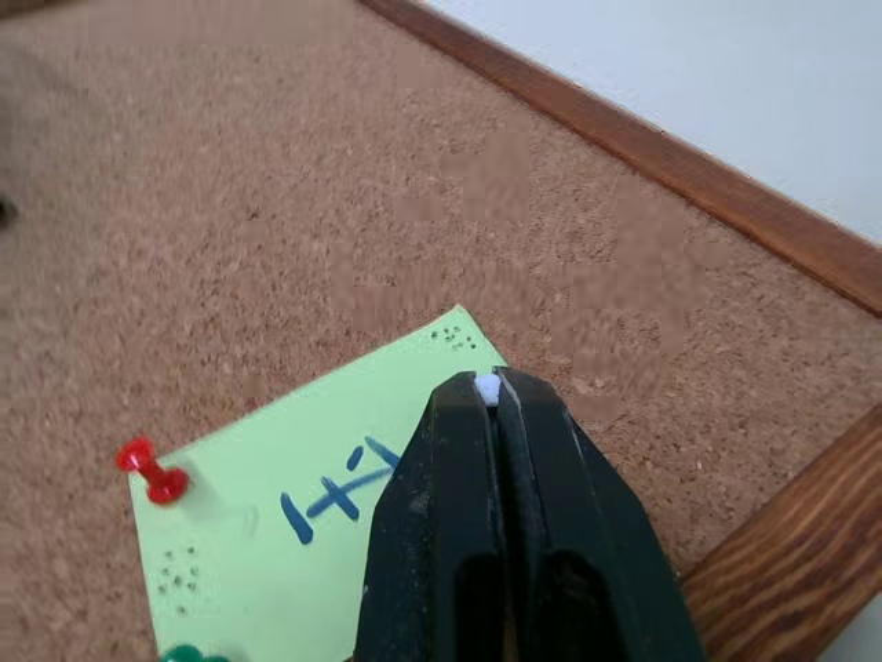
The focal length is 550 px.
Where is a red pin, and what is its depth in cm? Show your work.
Location: (156, 473)
Edge pixels: (125, 443), (180, 498)
Apparent span = √((180 − 125)² + (498 − 443)²) = 78 px
True span ≈ 1.5 cm
Depth = focal length × true span / apparent span = 550 × 1.5 / 78 = 10.6 cm
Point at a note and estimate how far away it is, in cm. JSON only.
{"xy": [277, 530], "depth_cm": 9.7}
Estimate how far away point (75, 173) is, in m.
0.171
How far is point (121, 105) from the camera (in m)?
0.195
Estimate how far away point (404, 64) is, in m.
0.199
